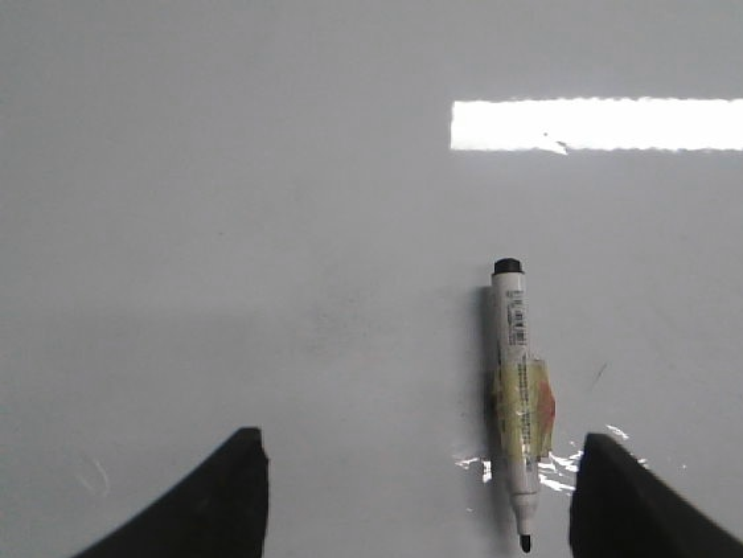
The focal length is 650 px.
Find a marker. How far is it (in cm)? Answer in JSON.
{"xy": [524, 396], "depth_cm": 29.3}
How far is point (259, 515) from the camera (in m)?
0.105
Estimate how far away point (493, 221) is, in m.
0.333
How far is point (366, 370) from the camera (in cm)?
31.6
